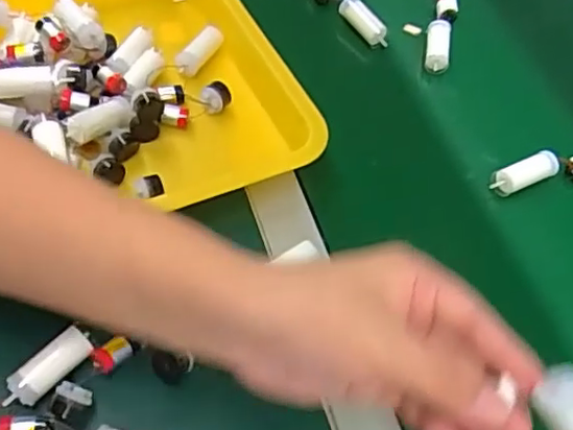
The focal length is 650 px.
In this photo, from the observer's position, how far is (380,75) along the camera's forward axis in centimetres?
62.3

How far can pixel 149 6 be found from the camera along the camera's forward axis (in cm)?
58.4

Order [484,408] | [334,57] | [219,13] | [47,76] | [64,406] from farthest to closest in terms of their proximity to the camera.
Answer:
1. [334,57]
2. [219,13]
3. [47,76]
4. [64,406]
5. [484,408]

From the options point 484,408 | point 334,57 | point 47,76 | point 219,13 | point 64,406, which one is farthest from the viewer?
point 334,57

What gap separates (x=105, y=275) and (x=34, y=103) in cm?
22.5

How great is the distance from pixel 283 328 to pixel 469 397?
8.7cm

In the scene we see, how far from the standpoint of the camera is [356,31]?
0.616m

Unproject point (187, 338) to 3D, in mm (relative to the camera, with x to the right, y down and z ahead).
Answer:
(-49, 61, 314)

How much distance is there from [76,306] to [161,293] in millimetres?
55

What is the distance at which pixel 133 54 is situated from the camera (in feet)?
1.698

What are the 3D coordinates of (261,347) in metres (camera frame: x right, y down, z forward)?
(-0.012, 0.062, 0.304)

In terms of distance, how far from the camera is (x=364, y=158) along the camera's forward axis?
648 mm

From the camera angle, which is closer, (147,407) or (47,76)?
(147,407)

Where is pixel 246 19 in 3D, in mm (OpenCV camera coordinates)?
(-34, -170, 559)

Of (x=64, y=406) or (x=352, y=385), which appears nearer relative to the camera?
(x=352, y=385)

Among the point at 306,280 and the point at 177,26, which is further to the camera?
the point at 177,26

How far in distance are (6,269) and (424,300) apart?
8.38 inches

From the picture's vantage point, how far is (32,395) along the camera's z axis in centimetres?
36.4

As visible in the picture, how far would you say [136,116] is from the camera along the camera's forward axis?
1.541 ft

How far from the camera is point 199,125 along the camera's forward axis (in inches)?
19.88

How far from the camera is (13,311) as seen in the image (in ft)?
1.238

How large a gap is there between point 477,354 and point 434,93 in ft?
1.103

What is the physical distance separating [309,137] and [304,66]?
222 millimetres
